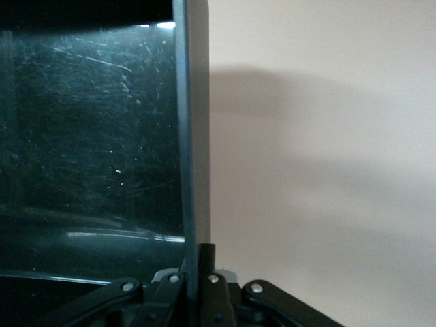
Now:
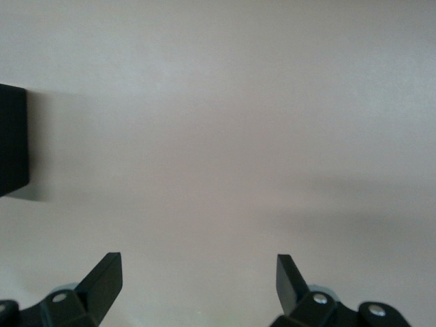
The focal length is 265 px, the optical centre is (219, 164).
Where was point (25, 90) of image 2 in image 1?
out of view
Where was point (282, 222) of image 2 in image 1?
out of view
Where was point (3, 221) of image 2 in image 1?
out of view
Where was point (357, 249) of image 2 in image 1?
out of view
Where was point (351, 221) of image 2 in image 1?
out of view
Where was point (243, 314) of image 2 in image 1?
out of view
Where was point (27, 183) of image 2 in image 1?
out of view
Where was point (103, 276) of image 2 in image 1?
on the gripper
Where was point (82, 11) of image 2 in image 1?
out of view
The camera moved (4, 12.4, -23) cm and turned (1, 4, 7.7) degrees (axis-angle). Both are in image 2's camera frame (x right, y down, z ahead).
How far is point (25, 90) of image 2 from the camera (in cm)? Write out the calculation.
Same point in image 1: out of view, so can't triangulate
Depth by eye: about 57.3 cm
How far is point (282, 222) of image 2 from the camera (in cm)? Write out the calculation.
Same point in image 1: out of view, so can't triangulate
Depth by eye: about 57.2 cm
